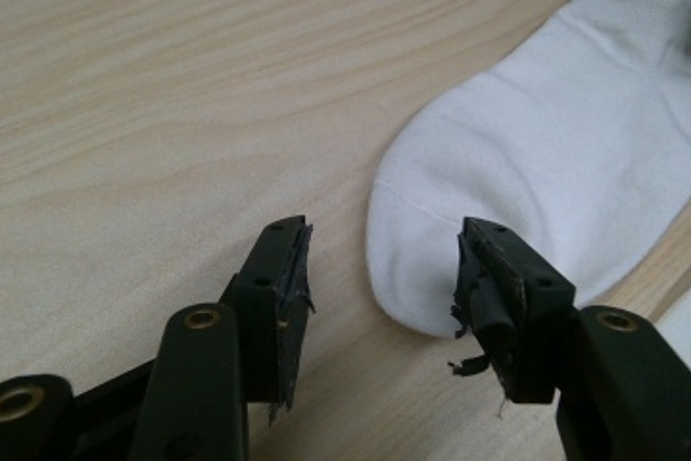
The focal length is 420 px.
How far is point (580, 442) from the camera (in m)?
0.06
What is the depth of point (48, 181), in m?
0.11
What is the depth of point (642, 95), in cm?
16.6
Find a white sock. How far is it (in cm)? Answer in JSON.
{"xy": [565, 148], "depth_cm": 14.7}
